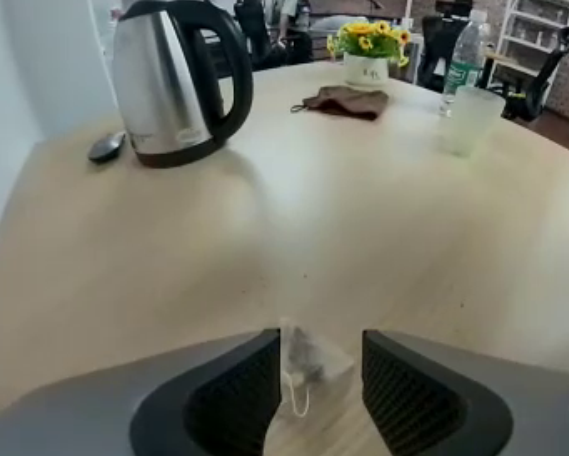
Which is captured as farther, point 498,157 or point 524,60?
point 524,60

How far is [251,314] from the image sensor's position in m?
0.189

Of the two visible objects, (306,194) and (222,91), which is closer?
(306,194)

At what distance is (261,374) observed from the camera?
0.084m

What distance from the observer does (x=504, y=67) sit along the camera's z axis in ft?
8.565

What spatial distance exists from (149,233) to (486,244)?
0.354 metres

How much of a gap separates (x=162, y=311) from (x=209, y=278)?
4.7cm

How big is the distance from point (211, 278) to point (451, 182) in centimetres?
30.8

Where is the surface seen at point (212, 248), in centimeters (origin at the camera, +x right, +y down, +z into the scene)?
(-6.8, 1.9, 23.8)

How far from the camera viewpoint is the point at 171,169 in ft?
1.123

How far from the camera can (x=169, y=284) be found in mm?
212

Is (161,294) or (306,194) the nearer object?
(161,294)

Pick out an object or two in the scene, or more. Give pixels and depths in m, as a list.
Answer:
- cup [464, 119]: 0.295 m
- small pale tea bag [302, 361]: 0.158 m

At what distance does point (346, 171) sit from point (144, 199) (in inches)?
10.17

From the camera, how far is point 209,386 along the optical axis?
0.061m

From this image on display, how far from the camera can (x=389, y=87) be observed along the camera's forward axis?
58.9 centimetres

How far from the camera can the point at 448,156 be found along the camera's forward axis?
1.093 ft

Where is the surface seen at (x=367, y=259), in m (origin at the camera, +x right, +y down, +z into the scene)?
(0.074, 0.029, 0.216)
